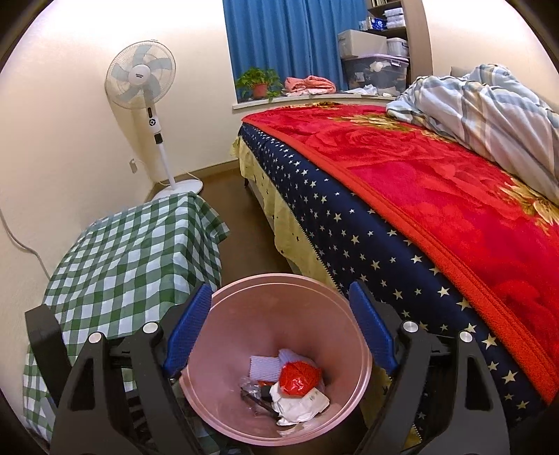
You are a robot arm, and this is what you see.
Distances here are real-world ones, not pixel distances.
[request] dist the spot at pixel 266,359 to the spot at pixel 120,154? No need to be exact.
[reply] 126 cm
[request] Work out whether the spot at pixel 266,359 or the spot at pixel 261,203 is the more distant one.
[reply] The spot at pixel 261,203
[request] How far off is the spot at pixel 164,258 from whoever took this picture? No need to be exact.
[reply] 35 cm
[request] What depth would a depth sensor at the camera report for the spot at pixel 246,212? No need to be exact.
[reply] 112 cm
